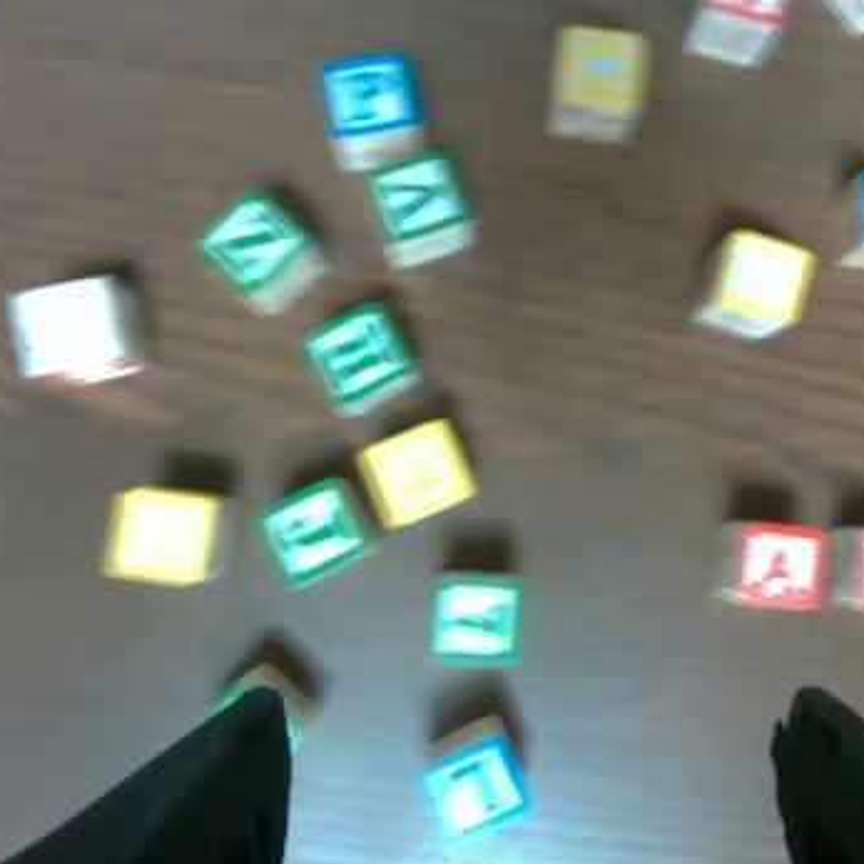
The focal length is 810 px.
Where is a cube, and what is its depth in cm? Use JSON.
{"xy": [603, 58], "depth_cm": 30.5}
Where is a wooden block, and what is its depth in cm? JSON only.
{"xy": [763, 265], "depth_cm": 30.5}
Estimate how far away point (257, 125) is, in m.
0.325
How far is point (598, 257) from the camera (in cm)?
33.2
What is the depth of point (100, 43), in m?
0.322
